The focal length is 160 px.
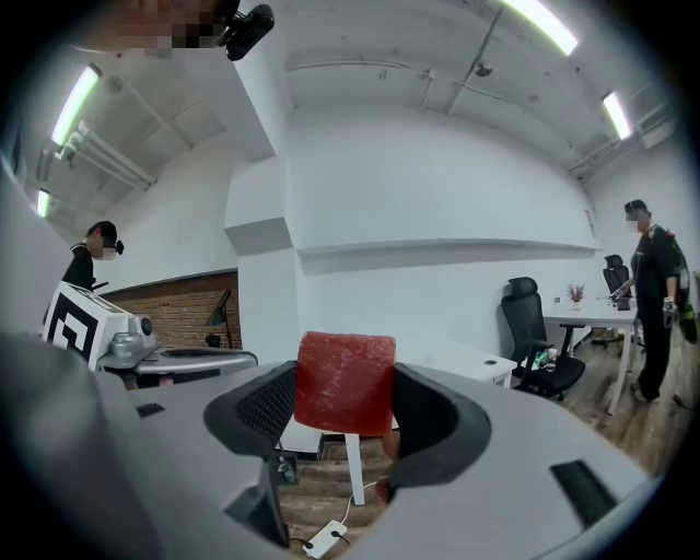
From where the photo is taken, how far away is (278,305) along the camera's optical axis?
3.038 feet

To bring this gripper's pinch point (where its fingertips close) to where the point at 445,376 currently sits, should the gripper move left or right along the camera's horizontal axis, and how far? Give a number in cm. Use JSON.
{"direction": "right", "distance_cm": 6.4}

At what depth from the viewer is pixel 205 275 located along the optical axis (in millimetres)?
1041

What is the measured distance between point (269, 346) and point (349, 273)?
693 millimetres

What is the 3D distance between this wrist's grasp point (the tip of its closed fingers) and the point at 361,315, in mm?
1019

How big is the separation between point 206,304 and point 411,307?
61.28 inches

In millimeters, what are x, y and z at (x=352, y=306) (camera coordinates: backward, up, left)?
(-1111, -184, -22)

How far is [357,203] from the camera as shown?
104.1 centimetres

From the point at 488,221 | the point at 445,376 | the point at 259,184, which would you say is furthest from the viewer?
the point at 488,221

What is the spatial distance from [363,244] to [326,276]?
336 mm

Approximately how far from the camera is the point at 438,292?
1120 millimetres

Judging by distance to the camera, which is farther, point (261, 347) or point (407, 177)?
point (407, 177)

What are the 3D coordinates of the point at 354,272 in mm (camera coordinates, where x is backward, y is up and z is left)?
(-1139, 48, -38)

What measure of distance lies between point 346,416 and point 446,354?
0.973 meters

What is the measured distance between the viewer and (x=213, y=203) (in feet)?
3.463

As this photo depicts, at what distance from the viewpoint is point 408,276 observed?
1.135 meters

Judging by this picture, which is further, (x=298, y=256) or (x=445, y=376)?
(x=298, y=256)

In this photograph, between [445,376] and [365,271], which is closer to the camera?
[445,376]

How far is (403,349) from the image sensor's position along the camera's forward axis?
3.318 feet

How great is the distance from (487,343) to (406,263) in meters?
0.964

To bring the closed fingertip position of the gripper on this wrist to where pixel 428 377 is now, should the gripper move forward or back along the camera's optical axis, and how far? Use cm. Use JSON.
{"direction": "back", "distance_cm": 2.3}

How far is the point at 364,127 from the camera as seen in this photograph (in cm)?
115.0

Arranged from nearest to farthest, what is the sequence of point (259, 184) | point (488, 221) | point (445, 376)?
point (445, 376), point (259, 184), point (488, 221)

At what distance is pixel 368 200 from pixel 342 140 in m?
0.645

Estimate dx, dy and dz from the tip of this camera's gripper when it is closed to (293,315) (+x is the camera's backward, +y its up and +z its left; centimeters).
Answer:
(-81.1, -15.4, 31.6)

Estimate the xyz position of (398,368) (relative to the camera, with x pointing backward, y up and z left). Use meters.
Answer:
(-0.097, -0.057, -0.032)

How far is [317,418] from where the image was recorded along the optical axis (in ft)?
0.310
